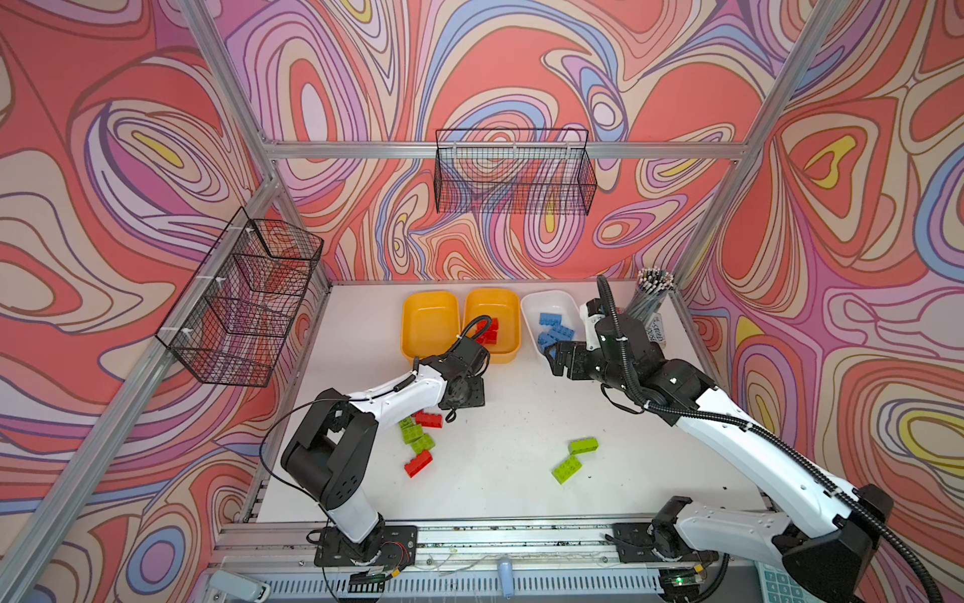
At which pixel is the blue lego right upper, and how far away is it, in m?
(545, 318), 1.109 m
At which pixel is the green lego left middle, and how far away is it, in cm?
(409, 434), 88.2 cm
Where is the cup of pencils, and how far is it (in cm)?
(654, 283), 96.6 cm
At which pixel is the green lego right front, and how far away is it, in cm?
(564, 474), 83.0 cm
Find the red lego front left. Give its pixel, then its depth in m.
(416, 465), 0.825 m
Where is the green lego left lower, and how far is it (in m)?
(425, 443), 0.866 m
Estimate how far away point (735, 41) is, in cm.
79.2
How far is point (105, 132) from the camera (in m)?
0.550
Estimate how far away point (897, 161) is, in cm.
60.1
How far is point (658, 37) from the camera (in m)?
0.783
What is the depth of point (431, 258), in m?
1.215
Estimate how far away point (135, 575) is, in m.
0.578
